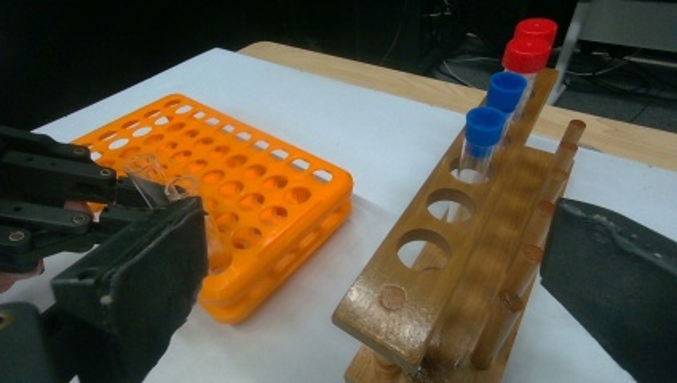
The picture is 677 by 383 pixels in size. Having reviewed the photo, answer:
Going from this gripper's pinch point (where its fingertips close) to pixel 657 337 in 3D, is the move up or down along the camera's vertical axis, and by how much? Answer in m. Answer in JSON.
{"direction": "down", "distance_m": 0.018}

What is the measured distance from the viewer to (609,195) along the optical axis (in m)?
0.268

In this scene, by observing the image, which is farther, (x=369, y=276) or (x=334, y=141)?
(x=334, y=141)

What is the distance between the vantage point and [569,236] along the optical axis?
0.077 m

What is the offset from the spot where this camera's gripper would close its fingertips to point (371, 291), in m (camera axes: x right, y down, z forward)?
(0.004, 0.030, 0.022)

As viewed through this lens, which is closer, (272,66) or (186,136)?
(186,136)

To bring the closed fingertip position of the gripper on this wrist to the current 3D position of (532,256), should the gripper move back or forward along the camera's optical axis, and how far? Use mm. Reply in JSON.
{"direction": "forward", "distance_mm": 40}

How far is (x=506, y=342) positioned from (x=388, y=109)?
10.68 inches

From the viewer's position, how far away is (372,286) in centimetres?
13.6

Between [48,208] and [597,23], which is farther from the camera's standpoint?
[597,23]

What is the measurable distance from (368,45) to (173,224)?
1591mm

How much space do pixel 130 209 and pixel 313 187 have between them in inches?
4.28

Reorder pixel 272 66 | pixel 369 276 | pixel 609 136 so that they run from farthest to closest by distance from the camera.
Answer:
pixel 272 66
pixel 609 136
pixel 369 276

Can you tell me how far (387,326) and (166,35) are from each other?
48.54 inches

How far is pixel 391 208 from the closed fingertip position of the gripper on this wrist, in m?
0.171

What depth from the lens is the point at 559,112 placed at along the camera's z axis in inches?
15.28

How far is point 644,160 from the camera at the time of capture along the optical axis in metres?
0.320

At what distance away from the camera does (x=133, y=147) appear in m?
0.293

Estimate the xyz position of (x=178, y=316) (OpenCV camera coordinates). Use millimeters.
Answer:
(-35, 27, 75)

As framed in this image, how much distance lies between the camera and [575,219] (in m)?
0.075

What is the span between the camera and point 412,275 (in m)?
0.138

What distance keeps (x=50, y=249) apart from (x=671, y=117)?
6.044 feet

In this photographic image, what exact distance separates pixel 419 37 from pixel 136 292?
5.492 ft

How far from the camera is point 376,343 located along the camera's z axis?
0.123 metres

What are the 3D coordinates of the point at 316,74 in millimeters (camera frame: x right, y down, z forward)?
(-30, -175, 516)

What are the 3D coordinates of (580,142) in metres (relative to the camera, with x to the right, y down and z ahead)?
(0.245, -0.050, 0.347)

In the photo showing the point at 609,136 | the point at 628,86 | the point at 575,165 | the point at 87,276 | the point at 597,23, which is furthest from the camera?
the point at 628,86
